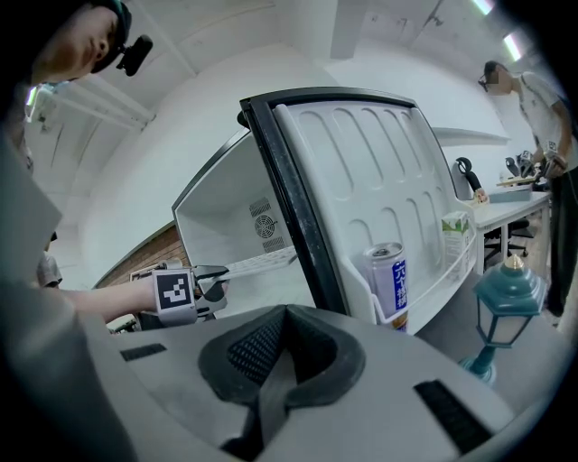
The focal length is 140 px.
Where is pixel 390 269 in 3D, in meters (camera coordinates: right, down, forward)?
(0.104, 0.037, 0.119)

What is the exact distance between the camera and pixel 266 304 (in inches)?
16.63

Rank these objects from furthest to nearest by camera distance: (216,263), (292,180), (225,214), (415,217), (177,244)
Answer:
(177,244), (225,214), (216,263), (415,217), (292,180)

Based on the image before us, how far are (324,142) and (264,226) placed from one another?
0.36m

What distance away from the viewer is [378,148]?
175mm

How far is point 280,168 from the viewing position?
0.15 meters

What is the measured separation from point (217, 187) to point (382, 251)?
0.39 m

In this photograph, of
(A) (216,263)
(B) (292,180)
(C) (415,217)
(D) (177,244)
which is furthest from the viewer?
(D) (177,244)

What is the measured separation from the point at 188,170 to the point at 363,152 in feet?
3.90

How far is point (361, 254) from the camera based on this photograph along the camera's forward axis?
0.561 ft

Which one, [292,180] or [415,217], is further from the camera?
[415,217]

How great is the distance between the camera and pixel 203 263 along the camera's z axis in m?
0.41

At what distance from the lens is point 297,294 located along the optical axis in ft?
1.37

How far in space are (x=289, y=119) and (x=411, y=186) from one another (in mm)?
224

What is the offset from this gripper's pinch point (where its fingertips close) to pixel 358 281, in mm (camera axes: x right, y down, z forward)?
(78, -3, 21)

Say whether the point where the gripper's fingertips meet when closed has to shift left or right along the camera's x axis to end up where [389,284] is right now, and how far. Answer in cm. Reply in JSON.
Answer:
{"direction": "right", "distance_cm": 11.3}

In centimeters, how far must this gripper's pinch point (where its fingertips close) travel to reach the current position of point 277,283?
41.1

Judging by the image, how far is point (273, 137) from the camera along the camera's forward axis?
0.495 ft

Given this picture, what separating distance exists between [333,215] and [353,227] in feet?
0.12

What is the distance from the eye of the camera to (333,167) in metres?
0.17

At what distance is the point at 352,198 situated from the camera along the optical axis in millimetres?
170

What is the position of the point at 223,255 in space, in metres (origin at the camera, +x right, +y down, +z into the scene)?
(-0.249, 0.084, 0.481)

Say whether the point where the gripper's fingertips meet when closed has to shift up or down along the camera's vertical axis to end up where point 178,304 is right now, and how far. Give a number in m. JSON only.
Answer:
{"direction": "down", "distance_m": 0.039}

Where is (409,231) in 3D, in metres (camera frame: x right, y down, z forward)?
(0.197, -0.004, 0.181)

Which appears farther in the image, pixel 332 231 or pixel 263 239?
pixel 263 239

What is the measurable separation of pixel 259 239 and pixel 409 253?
1.459ft

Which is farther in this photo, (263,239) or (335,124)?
(263,239)
